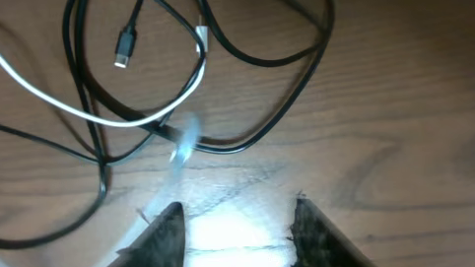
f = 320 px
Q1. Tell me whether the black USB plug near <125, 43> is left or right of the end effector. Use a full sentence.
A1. Relative to the end effector, the black USB plug near <125, 43> falls on the left.

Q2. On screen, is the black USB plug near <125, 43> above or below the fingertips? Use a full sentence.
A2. The black USB plug near <125, 43> appears above the fingertips in the frame.

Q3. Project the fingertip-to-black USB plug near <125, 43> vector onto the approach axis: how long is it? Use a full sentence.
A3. Only counting the approach direction, the black USB plug near <125, 43> is forward of the fingertip plane by 14.8 centimetres.

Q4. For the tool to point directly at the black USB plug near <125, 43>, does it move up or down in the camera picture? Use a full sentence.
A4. In the camera picture, the jaws need to travel toward the black USB plug near <125, 43> by going up.

